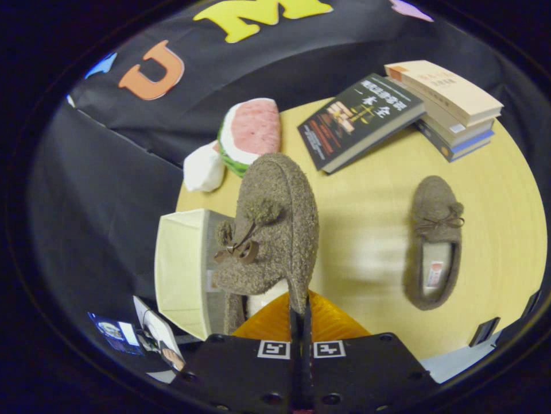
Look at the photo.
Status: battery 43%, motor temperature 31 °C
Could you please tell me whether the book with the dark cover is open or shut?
Shut

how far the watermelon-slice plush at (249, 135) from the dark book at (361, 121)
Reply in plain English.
Just about 24.6 cm.

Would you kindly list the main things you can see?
I can see a pair of brown slippers, several books, a watermelon-slice plush, a white object beside it, a pale bin, a round table and colourful letters on a dark cloth.

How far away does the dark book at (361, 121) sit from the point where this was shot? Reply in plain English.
Close to 29.2 cm.

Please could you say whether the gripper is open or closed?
Closed on a slipper

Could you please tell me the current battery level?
The battery level is 43%.

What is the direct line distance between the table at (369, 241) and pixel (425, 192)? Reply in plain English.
It comes to 13.7 cm.

